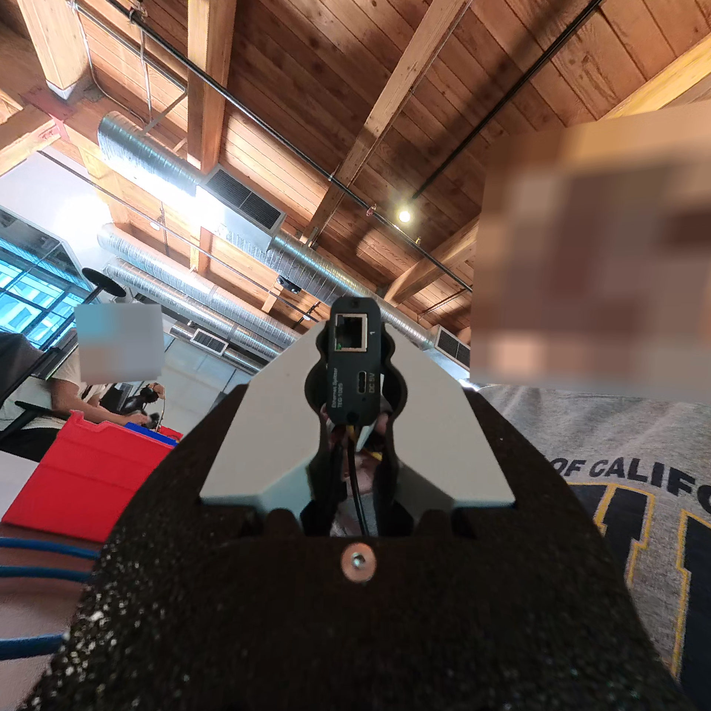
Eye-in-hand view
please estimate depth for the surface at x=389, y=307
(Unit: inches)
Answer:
Depth: 129.5 inches.
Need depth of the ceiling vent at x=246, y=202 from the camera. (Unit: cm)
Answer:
Close to 263.0 centimetres.
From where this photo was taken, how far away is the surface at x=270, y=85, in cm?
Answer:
Looks like 244.3 centimetres.
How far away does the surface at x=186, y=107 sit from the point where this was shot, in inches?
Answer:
The camera is 113.1 inches from the surface at x=186, y=107.
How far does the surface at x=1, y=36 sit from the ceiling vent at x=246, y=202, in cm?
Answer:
They're about 269.4 centimetres apart.
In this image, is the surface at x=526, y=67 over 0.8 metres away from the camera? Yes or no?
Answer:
yes
